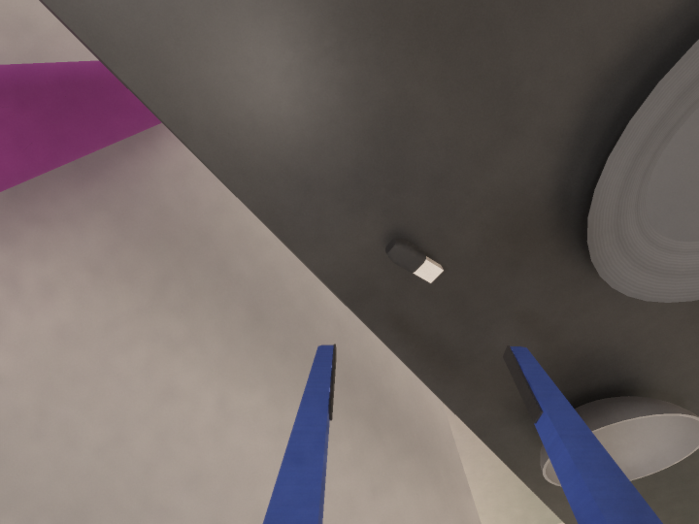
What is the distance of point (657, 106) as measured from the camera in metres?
0.149

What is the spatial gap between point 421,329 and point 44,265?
1.234 feet

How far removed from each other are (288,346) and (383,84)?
0.514 m

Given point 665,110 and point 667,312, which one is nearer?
point 665,110

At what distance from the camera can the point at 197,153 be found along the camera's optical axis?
0.542 feet

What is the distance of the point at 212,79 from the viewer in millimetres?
147

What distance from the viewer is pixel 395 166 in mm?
174

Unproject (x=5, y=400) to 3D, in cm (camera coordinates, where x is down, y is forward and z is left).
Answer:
(10.8, 24.3, 26.9)

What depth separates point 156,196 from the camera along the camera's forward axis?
0.500 metres

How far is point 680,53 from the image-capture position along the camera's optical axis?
0.151 metres

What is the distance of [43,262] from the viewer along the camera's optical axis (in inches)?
12.42

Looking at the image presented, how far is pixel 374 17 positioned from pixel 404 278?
0.148 meters

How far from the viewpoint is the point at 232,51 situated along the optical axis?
14.1cm

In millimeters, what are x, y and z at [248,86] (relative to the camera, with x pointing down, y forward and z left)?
(-84, 149, 49)

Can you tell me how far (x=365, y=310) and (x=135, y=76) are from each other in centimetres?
18.9

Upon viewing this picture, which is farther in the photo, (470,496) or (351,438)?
(470,496)

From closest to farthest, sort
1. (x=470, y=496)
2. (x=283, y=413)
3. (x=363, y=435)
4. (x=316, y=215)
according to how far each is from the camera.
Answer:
(x=316, y=215) → (x=283, y=413) → (x=363, y=435) → (x=470, y=496)
